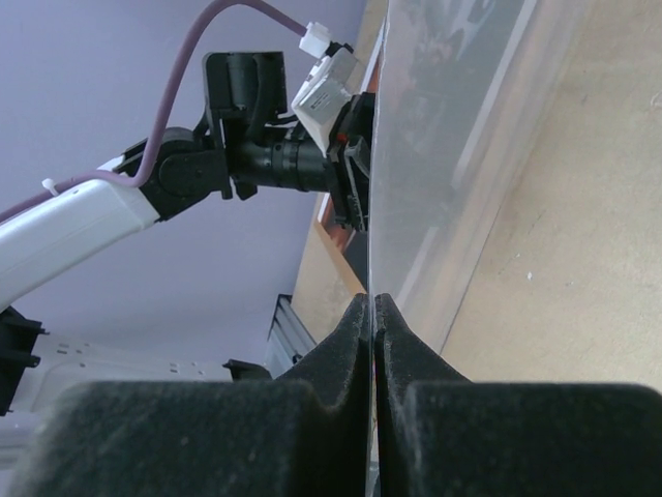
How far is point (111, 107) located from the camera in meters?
0.67

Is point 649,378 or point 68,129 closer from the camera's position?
point 649,378

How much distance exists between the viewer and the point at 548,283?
0.32m

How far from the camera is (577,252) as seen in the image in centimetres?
29.9

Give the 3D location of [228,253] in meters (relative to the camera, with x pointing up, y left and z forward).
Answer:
(-0.008, 0.173, 0.790)

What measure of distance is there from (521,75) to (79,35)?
576mm

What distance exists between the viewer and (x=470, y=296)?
39.2 cm

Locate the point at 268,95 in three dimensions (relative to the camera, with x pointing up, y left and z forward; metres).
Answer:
(0.128, 0.051, 0.386)

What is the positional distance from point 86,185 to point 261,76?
0.549ft

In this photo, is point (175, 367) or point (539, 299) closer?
point (539, 299)

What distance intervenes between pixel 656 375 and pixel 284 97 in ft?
1.14

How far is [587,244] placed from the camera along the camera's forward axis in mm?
293

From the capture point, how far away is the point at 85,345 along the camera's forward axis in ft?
1.55

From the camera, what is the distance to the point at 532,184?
1.135 feet

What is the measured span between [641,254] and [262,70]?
0.31 m

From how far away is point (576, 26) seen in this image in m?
0.33

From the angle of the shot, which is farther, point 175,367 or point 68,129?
point 68,129

